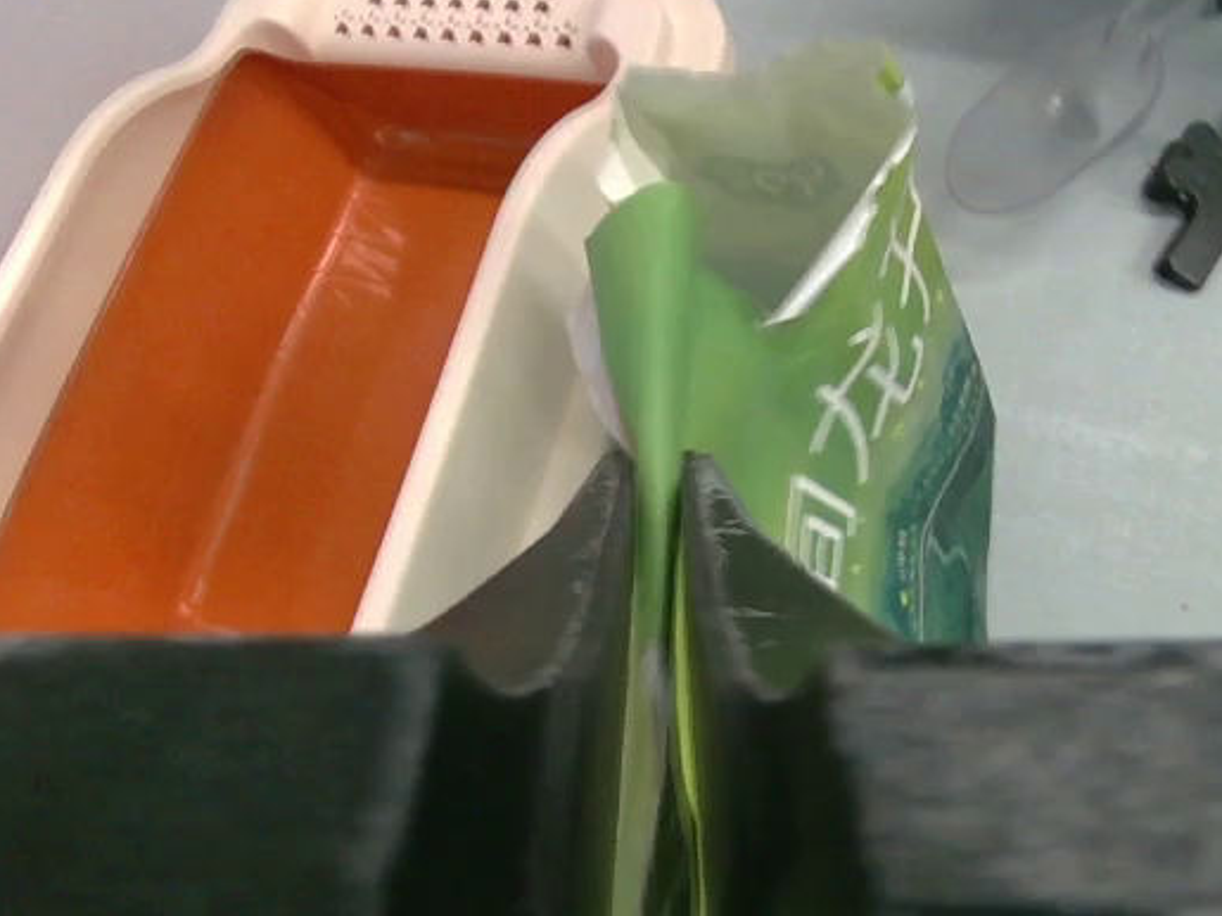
est. length of the translucent scoop: 15.8 cm.
the litter box @ (259, 392) ↔ the black clip @ (1208, 179) distance: 49.5 cm.
